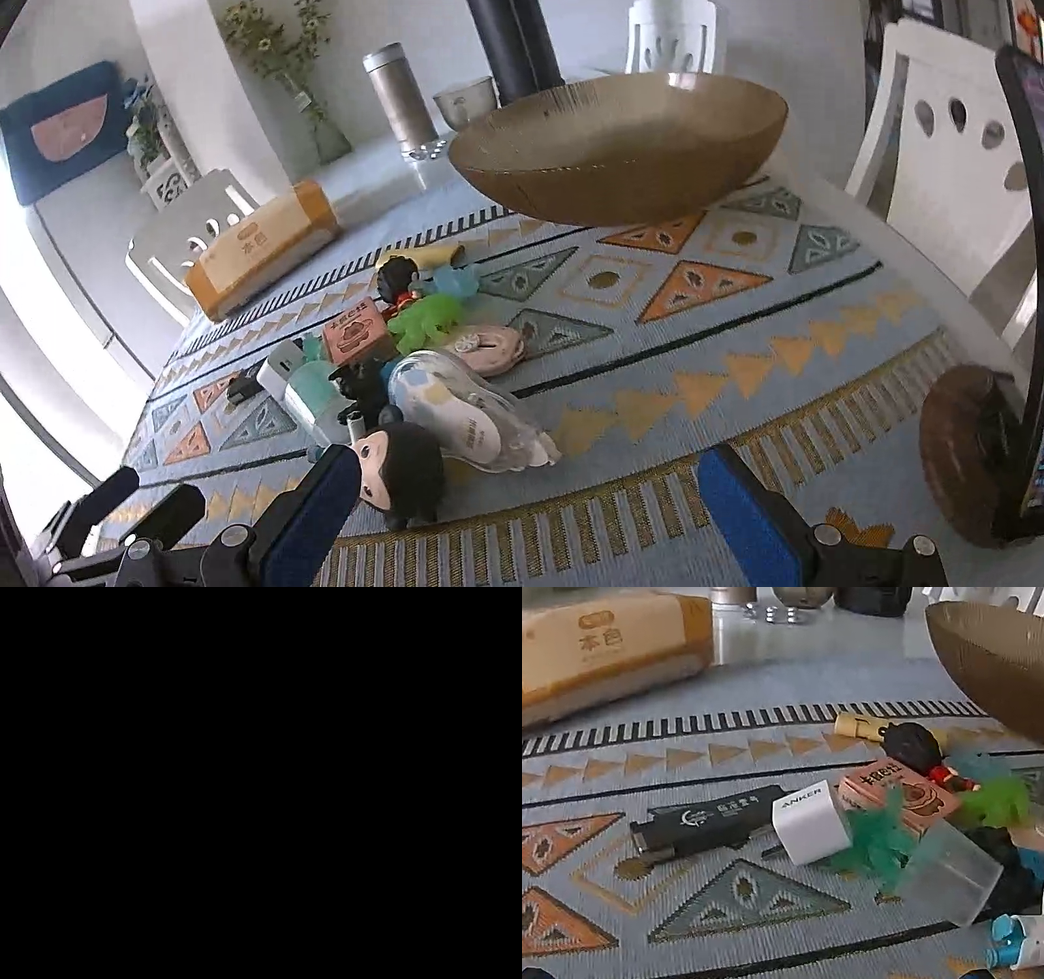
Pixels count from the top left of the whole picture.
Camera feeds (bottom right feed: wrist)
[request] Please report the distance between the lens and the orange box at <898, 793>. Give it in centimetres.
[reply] About 23.2 cm.
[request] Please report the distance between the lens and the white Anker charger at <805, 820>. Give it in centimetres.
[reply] About 20.1 cm.
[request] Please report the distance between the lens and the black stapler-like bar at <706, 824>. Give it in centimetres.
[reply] About 22.4 cm.
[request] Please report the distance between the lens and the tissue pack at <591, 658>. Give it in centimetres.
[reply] About 31.8 cm.
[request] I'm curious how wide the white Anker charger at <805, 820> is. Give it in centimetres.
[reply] About 3.0 cm.
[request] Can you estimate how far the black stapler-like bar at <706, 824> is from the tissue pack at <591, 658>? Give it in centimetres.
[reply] About 18.6 cm.
